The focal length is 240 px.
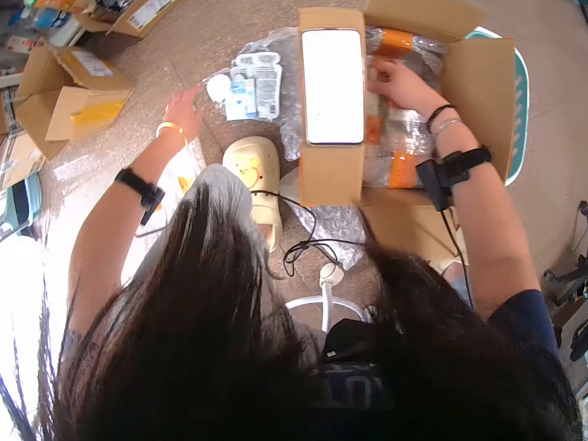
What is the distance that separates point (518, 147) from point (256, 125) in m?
0.576

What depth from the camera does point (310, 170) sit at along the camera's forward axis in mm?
328

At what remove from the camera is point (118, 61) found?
36.5 centimetres

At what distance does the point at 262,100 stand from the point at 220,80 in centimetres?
9.9

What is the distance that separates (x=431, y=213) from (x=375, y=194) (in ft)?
0.317

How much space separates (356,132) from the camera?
0.287m

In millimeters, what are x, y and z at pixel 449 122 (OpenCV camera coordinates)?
(187, -119, 233)

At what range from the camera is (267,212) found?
0.446 meters

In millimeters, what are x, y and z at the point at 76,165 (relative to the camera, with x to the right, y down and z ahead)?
(-611, -158, 463)

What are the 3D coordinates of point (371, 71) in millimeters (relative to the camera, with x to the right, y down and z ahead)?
(121, -233, 314)

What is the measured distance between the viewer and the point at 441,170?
0.859 ft

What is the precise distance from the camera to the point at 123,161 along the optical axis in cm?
48.1

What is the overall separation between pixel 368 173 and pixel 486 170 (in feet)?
0.671

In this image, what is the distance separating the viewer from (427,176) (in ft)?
0.940

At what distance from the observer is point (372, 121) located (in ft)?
1.146

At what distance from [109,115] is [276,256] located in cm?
55.7

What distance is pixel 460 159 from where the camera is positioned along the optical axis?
222mm

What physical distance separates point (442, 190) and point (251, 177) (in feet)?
1.018
